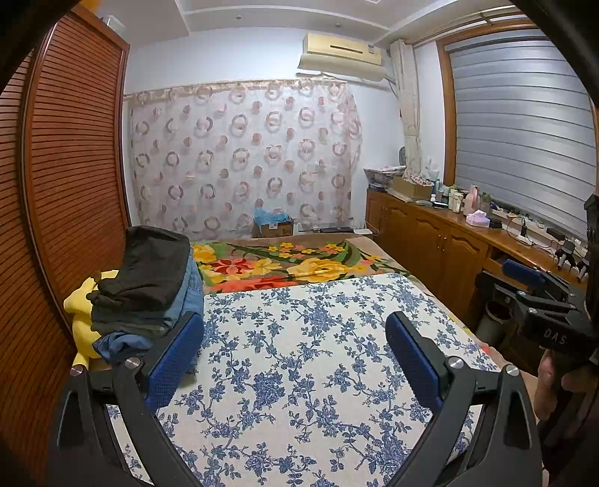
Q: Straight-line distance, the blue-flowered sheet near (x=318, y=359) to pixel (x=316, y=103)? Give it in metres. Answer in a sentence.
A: That's roughly 2.16 meters.
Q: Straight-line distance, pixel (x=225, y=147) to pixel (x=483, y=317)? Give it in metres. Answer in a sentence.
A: That's roughly 2.44 meters.
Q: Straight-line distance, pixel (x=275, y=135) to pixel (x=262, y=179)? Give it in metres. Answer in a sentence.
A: That's roughly 0.43 meters.
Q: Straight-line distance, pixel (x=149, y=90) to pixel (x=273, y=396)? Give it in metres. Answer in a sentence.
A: That's roughly 2.43 meters.
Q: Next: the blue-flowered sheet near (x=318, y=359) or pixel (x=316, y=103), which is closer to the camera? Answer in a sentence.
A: Pretty sure it's the blue-flowered sheet near (x=318, y=359).
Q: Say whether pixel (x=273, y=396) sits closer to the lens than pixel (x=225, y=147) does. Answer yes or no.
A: Yes
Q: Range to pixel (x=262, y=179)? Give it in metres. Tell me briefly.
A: Approximately 2.02 meters.
